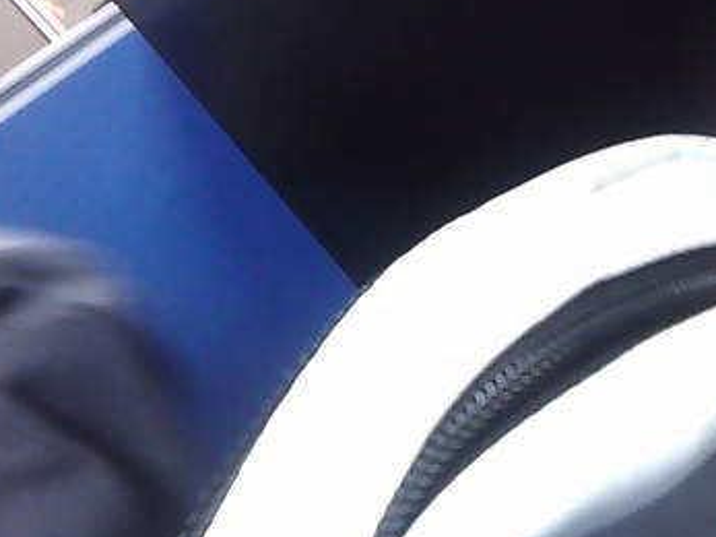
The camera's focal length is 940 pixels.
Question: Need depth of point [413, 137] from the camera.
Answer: 38.6 cm

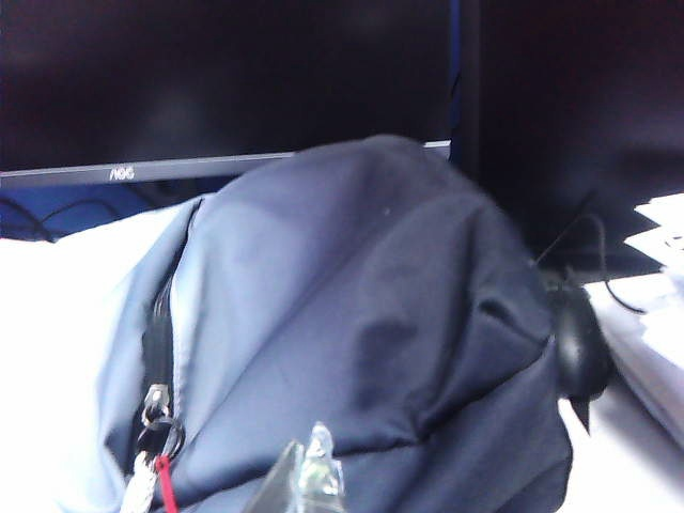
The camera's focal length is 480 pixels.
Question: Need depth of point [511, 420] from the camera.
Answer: 18.5 cm

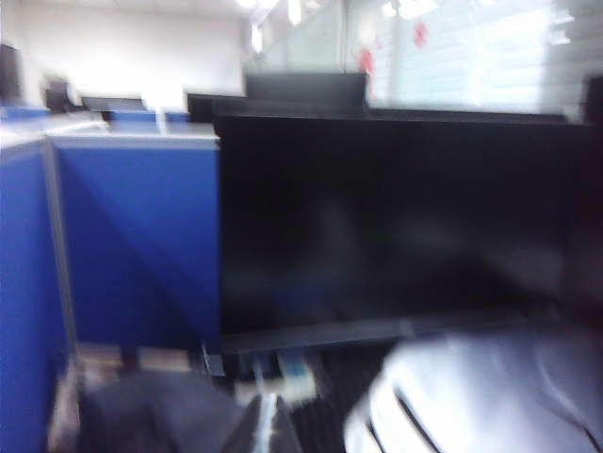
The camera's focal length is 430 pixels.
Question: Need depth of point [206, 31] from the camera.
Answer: 415.8 cm

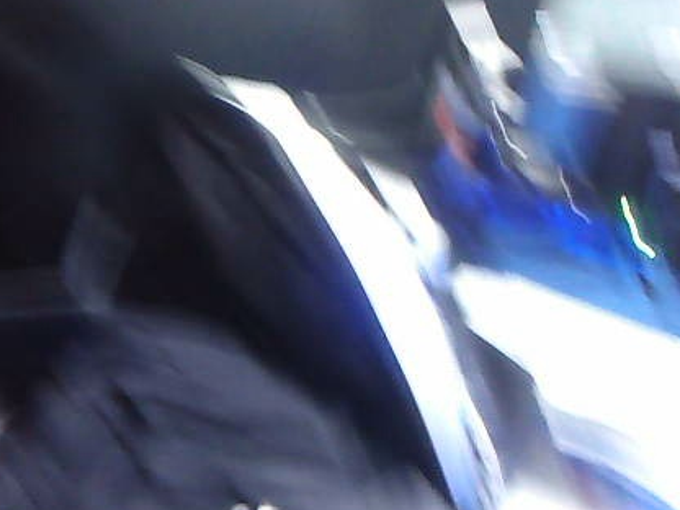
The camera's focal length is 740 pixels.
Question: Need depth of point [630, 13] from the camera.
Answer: 139.7 cm

